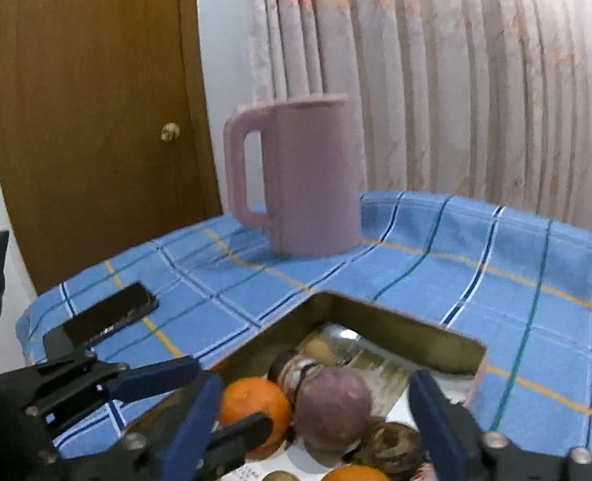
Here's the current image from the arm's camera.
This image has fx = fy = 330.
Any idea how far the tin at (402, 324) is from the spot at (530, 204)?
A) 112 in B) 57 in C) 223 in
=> B
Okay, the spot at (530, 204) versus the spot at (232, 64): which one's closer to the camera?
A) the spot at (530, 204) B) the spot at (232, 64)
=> B
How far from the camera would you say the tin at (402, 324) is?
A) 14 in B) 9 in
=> B
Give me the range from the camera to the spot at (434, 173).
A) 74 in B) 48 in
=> B
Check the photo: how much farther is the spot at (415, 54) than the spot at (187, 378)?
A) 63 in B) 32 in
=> B
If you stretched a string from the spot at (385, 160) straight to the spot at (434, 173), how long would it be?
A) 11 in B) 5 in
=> A
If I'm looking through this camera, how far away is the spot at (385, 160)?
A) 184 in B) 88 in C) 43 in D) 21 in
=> C
